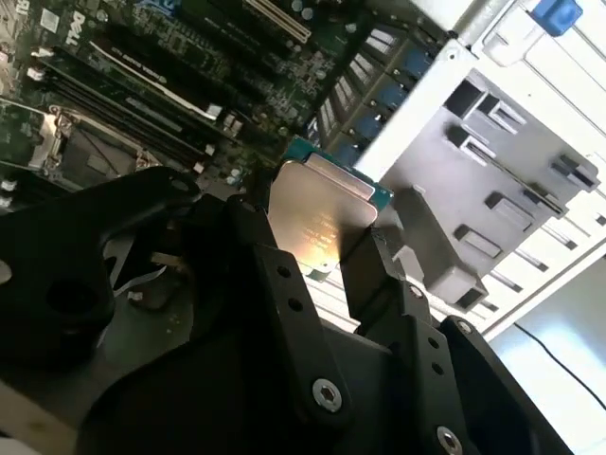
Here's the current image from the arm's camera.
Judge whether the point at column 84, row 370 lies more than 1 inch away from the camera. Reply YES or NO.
YES

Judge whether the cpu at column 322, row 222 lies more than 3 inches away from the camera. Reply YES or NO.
YES

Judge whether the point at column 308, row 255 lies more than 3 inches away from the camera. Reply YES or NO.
YES

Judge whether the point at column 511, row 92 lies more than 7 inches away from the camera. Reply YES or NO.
YES

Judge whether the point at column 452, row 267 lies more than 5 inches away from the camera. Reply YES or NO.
YES

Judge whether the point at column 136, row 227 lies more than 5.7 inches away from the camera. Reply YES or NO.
NO

